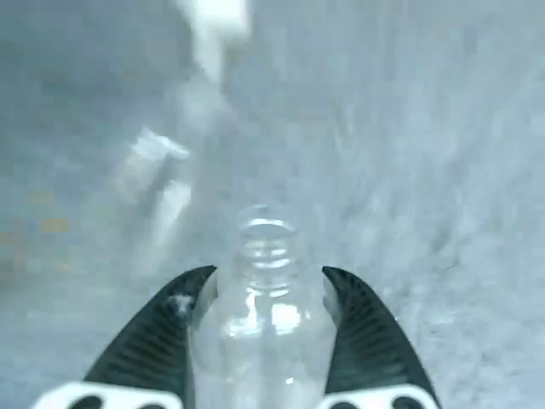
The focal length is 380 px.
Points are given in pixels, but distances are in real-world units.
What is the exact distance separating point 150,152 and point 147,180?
14mm

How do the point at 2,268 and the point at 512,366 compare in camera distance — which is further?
the point at 512,366

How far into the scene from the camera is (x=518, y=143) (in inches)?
7.31

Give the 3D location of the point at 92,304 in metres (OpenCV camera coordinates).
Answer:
(-0.101, 0.053, 0.205)

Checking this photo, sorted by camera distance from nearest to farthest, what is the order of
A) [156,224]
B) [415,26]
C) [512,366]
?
[415,26], [156,224], [512,366]

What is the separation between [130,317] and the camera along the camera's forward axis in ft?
0.681

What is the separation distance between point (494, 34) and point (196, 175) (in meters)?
0.148

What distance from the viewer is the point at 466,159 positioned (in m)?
0.187

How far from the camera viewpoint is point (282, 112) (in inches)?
6.93

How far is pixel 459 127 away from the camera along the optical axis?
0.182m

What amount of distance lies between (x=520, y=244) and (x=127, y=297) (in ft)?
0.685

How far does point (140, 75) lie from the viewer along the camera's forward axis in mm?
170

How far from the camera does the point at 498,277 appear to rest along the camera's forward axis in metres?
0.207

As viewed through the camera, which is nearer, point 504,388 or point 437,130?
point 437,130

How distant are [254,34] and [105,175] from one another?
0.096 m

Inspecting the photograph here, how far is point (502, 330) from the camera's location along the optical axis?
0.710ft

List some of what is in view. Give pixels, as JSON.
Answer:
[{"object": "bare-necked bottle", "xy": [260, 324]}]

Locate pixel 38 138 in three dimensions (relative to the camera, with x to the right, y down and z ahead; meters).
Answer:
(-0.113, -0.031, 0.178)
